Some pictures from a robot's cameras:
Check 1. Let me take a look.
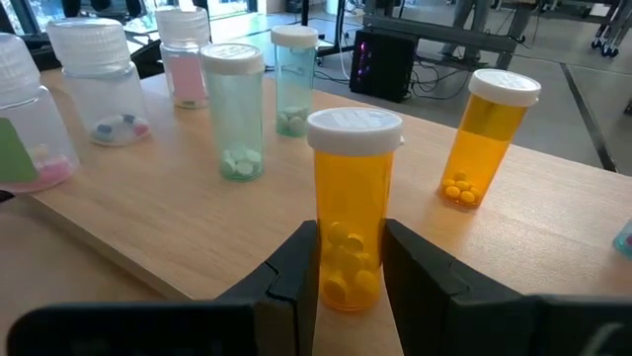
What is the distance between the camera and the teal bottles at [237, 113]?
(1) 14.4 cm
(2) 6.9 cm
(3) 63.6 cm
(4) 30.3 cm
1

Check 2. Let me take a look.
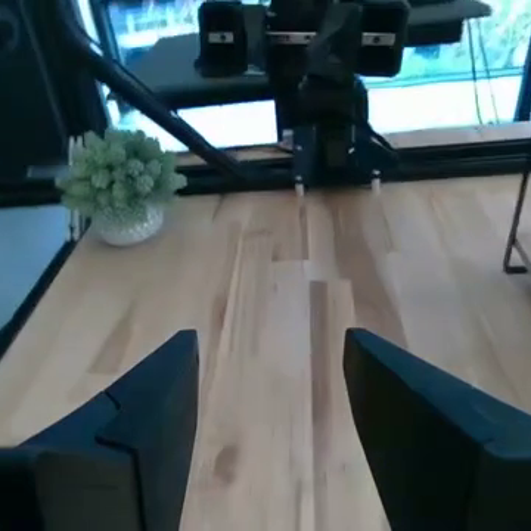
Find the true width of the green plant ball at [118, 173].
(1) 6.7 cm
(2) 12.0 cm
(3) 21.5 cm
2

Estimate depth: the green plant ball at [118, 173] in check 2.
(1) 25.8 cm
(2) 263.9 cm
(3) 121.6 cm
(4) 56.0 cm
4

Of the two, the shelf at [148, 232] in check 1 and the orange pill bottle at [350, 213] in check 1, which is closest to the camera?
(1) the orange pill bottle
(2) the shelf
1

